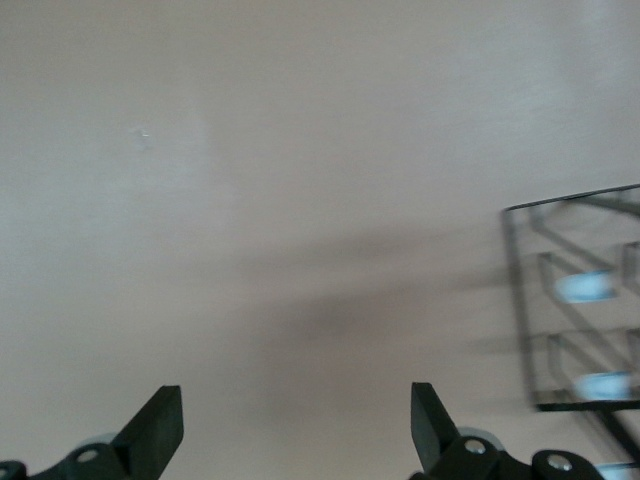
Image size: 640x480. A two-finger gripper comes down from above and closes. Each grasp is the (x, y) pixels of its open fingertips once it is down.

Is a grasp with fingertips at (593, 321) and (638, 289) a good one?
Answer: No

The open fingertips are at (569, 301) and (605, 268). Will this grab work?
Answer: Yes

